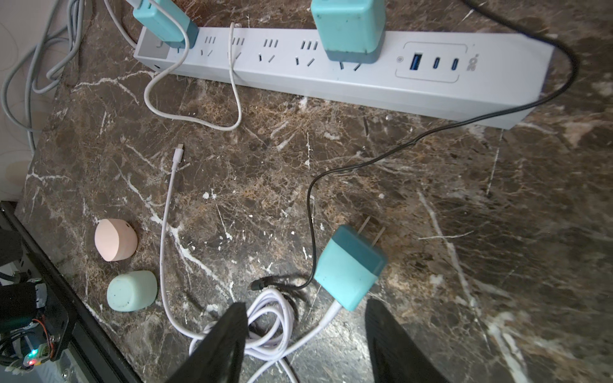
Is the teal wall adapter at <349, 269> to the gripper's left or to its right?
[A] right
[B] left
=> [A] right
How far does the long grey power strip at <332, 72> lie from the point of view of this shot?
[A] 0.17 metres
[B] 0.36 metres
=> [A] 0.17 metres
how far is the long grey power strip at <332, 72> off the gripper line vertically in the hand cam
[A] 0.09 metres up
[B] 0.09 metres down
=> [A] 0.09 metres up
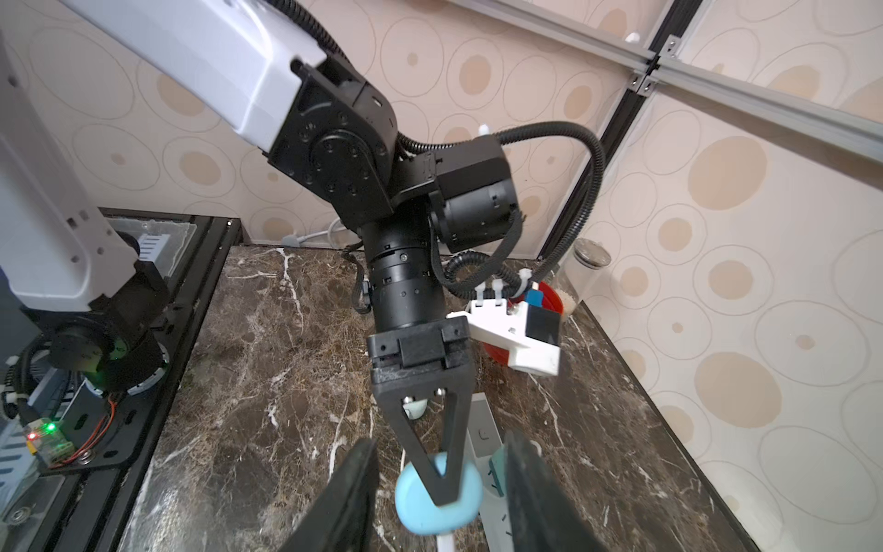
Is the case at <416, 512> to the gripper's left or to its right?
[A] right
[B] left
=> [B] left
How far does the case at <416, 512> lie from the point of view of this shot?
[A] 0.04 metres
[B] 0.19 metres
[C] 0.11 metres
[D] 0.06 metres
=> [B] 0.19 metres
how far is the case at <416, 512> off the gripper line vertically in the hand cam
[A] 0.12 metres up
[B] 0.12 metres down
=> [B] 0.12 metres down
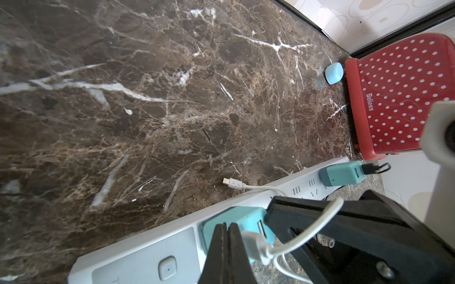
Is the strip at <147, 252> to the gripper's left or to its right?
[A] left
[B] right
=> [A] left
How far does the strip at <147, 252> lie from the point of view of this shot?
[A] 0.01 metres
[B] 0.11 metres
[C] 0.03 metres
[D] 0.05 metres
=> [B] 0.11 metres
